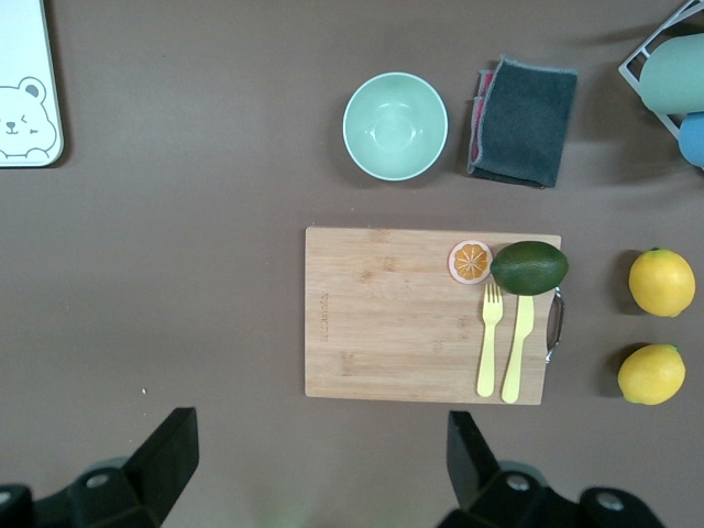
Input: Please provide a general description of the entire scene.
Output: The photo shows a grey-brown tabletop viewed from above, with a wooden cutting board holding a citrus slice, a dark green fruit, and a yellow fork and knife. A mint green bowl, a folded dark cloth and two yellow lemons lie around the board. Two black gripper parts are visible along the lower edge, and parts of other objects appear in the upper corners.
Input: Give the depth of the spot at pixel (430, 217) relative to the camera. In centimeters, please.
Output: 55.5 cm
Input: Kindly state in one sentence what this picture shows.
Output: The picture shows a tabletop with a wooden cutting board, fruit, yellow cutlery, a bowl and a folded cloth, with black gripper parts at the lower edge.
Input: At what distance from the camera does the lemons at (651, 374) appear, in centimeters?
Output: 53.1 cm
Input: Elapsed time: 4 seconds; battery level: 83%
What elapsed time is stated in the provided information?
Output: 4 seconds
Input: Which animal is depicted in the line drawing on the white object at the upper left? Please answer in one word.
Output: Bear
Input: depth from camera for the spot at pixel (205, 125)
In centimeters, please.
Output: 54.5 cm
